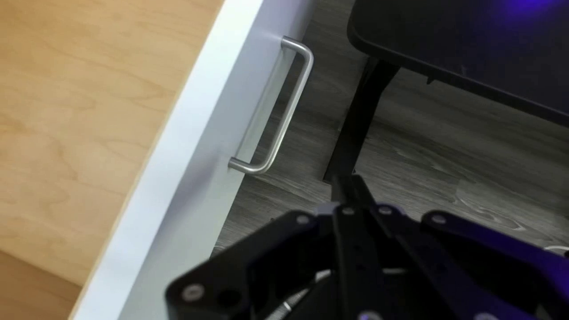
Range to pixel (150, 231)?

about 0.153 meters

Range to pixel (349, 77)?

about 1.024 meters

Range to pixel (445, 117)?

about 1.016 meters

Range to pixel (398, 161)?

about 0.993 meters

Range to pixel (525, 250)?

about 0.102 meters

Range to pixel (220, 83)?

about 0.165 meters

